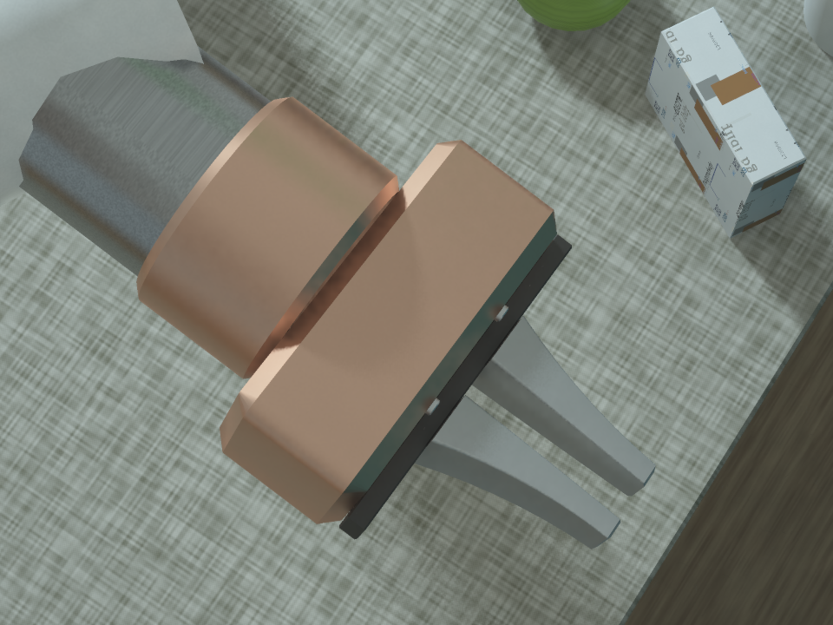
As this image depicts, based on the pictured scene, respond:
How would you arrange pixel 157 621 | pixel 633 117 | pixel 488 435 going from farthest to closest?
pixel 633 117, pixel 157 621, pixel 488 435

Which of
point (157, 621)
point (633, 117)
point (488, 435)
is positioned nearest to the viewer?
point (488, 435)

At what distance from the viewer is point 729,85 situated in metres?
0.914

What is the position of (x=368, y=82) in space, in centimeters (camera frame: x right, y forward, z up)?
(-2.3, 99.3, 11.1)

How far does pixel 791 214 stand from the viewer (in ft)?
3.190

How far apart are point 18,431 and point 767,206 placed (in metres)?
0.359

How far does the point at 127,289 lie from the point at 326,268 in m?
0.444

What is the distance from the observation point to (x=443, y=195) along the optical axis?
0.560 meters

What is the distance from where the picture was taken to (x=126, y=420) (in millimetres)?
944

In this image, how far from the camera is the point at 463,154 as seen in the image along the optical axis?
566 millimetres

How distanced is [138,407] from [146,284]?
40.6 centimetres

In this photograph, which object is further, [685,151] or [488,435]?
[685,151]

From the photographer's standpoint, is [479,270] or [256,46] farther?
[256,46]

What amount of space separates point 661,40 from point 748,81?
4.4 cm

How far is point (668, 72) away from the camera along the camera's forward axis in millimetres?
939

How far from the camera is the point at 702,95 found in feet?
2.994

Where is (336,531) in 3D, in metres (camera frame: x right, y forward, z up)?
(-0.036, 0.928, -0.099)

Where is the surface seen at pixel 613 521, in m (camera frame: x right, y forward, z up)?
(0.053, 0.555, -0.056)

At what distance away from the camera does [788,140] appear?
2.972 ft

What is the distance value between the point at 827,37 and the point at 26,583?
1.484ft

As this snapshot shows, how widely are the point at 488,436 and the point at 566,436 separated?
1.07 inches

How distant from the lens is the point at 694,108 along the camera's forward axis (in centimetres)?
92.8
